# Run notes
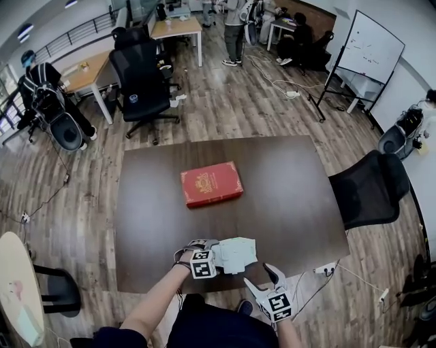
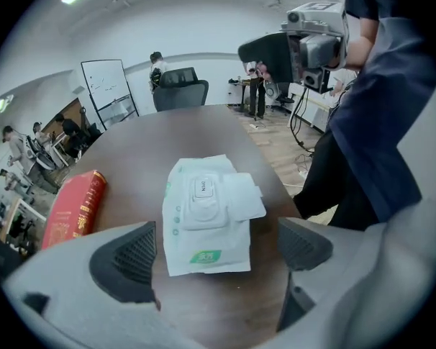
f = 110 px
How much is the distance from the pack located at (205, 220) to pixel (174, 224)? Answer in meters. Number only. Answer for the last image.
0.044
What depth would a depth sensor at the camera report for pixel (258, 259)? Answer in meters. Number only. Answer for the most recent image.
0.134
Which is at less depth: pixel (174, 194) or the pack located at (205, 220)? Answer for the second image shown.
pack located at (205, 220)
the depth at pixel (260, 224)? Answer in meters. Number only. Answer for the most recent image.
0.169
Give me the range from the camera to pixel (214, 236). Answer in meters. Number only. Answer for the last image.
0.131
